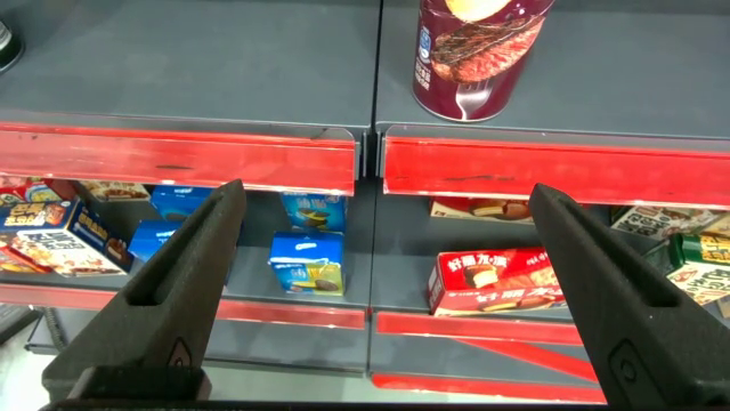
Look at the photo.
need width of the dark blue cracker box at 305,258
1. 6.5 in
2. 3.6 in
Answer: 2
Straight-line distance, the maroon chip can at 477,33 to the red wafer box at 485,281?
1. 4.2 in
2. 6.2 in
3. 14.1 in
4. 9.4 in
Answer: 3
